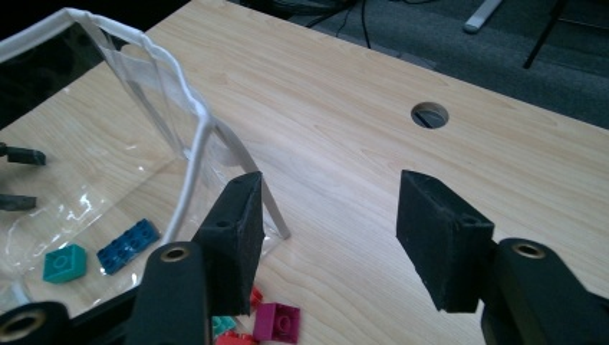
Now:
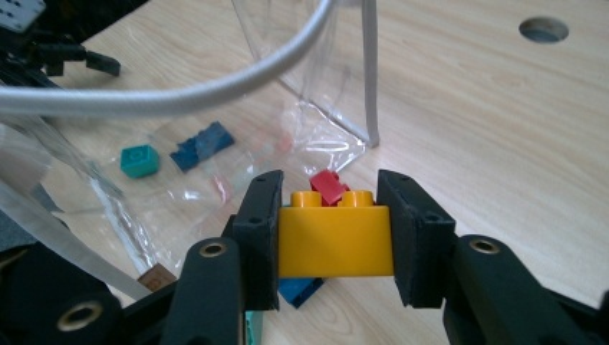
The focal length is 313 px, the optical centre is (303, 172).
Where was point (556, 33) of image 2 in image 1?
[439, 119]
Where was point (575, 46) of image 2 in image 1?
[453, 132]
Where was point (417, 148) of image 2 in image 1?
[323, 238]
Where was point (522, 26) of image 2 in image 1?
[413, 111]
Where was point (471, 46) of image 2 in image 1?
[372, 132]
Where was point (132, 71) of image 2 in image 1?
[59, 159]
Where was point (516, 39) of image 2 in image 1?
[408, 124]
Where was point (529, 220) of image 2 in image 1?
[411, 305]
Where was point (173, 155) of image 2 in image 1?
[100, 255]
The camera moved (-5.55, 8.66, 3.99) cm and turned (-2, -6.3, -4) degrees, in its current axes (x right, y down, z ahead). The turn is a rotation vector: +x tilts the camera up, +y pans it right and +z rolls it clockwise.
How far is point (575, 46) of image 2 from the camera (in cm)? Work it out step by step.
In image 1: (453, 132)
Lens distortion: small
Corrected for the turn = (453, 132) rotated by (2, 6.3, 4) degrees = (502, 131)
Disparity in y = 131 - 46 = 85 px
Pixels from centre = 131 - 172 = -41 px
Depth = (focal length · move down - pixels from centre · move ahead) / disparity = (313 · 8.66 - (-41) · 3.99) / 85 = (2710.58 - (-163.59)) / 85 = 2874.17 / 85 = 33.8 cm
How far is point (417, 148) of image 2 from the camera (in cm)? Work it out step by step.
In image 1: (323, 238)
Lens distortion: small
Corrected for the turn = (323, 238) rotated by (2, 6.3, 4) degrees = (353, 230)
Disparity in y = 230 - 148 = 82 px
Pixels from centre = 230 - 172 = 58 px
Depth = (focal length · move down - pixels from centre · move ahead) / disparity = (313 · 8.66 - 58 · 3.99) / 82 = (2710.58 - 231.42) / 82 = 2479.16 / 82 = 30.2 cm
